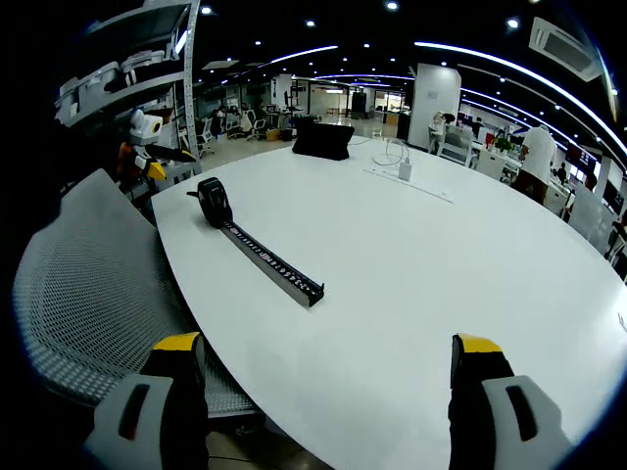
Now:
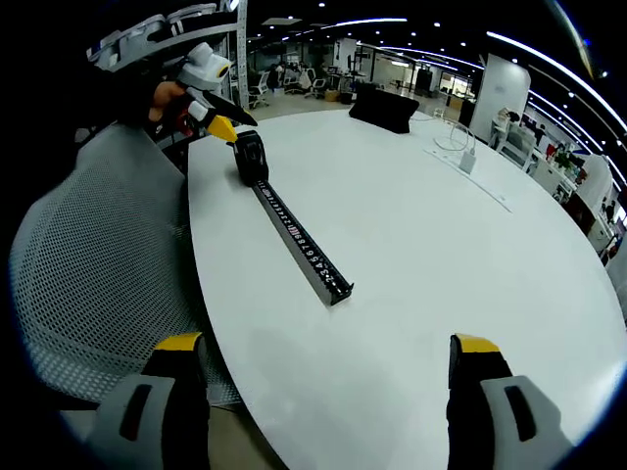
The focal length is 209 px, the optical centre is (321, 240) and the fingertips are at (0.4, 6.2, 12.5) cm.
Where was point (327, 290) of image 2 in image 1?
[304, 294]
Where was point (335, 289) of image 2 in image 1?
[310, 292]
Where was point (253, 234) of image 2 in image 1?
[230, 266]
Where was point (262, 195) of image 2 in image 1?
[230, 233]
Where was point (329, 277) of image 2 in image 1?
[303, 285]
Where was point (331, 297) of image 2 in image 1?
[308, 299]
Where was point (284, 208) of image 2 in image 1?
[252, 240]
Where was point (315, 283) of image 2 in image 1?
[292, 292]
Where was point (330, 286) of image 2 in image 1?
[305, 291]
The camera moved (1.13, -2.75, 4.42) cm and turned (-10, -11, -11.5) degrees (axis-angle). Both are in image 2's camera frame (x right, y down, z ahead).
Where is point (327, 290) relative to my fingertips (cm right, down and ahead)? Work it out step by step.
Same point in image 1: (304, 294)
Lens distortion: small
With the camera's turn undone = (304, 294) rotated by (10, 11, 11.5) degrees = (337, 256)
Shift in y = 256 − 290 = -34 px
Pixels from centre = 256 − 240 = 16 px
Depth = (focal length × move down − pixels from centre × move ahead) ÷ shift = (209 × (-2.75) − 16 × 4.42) ÷ (-34) = (-574.75 − 70.72) ÷ (-34) = -645.47 ÷ (-34) = 19.0 cm
Right of the camera ≈ 0.6 cm
Down from the camera ≈ 4.7 cm
Offset = (right, down, depth) − fingertips = (0.6, 4.7, 19.0) − (0.4, 6.2, 12.5) = (0.2, -1.5, 6.5) cm
Would closing now pinch that exact spot? no
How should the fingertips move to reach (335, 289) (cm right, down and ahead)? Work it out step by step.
Same point in image 1: (310, 292)
Lens distortion: small
With the camera's turn undone = (310, 292) rotated by (10, 11, 11.5) degrees = (344, 256)
Shift in y = 256 − 289 = -33 px
Pixels from centre = 256 − 240 = 16 px
Depth = (focal length × move down − pixels from centre × move ahead) ÷ shift = (209 × (-2.75) − 16 × 4.42) ÷ (-33) = (-574.75 − 70.72) ÷ (-33) = -645.47 ÷ (-33) = 19.6 cm
Right of the camera = (x − centre x) × depth ÷ focal length = (335 − 321) × 19.6 ÷ 209 = 1.3 cm
Down from the camera = (y − centre y) × depth ÷ focal length = (289 − 240) × 19.6 ÷ 209 = 4.6 cm
Offset = (right, down, depth) − fingertips = (1.3, 4.6, 19.6) − (0.4, 6.2, 12.5) = (0.9, -1.6, 7.1) cm
Would closing now pinch that exact spot? no
